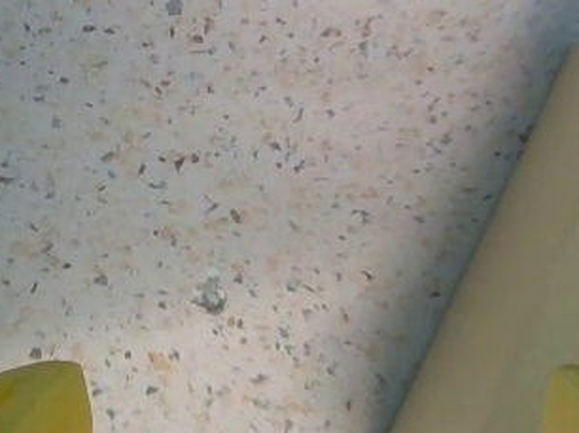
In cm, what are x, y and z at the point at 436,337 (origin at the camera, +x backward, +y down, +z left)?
(-20.0, 3.2, -3.9)

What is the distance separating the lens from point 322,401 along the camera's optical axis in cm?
18.6

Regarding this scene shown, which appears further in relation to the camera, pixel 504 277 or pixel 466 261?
pixel 466 261

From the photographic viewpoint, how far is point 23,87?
0.16 metres

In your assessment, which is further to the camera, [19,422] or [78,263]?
[78,263]

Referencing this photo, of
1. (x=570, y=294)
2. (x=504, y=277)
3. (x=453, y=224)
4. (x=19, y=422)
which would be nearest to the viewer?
(x=19, y=422)

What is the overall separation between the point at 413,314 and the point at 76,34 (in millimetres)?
112

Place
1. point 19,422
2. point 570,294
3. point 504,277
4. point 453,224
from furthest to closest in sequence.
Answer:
point 453,224
point 504,277
point 570,294
point 19,422

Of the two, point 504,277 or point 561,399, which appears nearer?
point 561,399

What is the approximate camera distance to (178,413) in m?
0.17

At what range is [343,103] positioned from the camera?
0.649 feet

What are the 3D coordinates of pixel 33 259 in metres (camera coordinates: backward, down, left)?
(-0.161, 0.009, 0.055)

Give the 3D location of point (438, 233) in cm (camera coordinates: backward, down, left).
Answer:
(-20.7, 0.4, -4.1)

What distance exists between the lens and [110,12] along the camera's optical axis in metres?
0.17

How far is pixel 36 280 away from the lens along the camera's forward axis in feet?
0.53

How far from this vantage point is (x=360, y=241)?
0.20 metres

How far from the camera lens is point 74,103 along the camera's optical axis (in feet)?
0.55

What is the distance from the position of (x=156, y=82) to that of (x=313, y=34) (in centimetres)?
4.7

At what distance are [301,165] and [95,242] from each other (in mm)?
56

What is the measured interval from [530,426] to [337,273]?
0.197ft

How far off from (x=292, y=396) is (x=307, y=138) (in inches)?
2.52

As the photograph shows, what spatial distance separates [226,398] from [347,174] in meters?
0.06

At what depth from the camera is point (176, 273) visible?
0.571 feet
